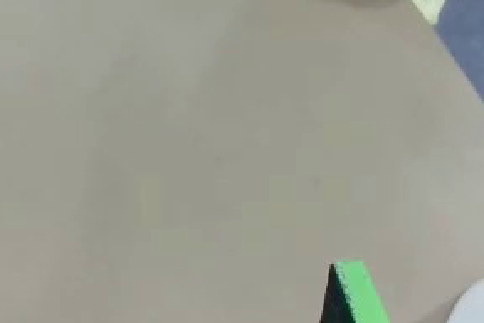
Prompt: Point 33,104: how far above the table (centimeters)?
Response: Roughly 0.0 centimetres.

